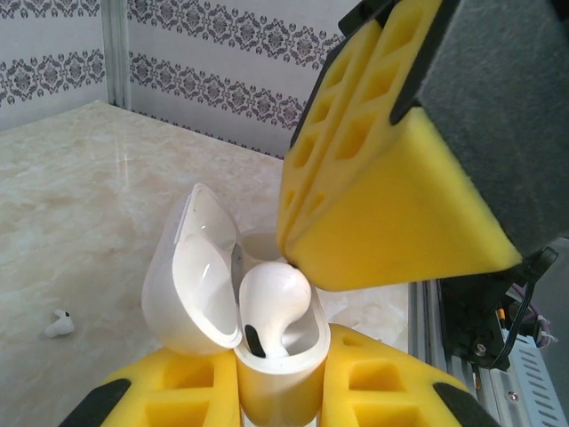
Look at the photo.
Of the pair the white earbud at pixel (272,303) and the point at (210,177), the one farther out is the point at (210,177).
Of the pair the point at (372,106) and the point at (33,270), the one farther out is the point at (33,270).
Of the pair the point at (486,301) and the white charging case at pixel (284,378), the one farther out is the point at (486,301).
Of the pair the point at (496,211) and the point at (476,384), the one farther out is the point at (476,384).
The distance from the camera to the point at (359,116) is 68 millimetres.
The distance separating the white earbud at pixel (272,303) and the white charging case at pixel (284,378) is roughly 14 millimetres.
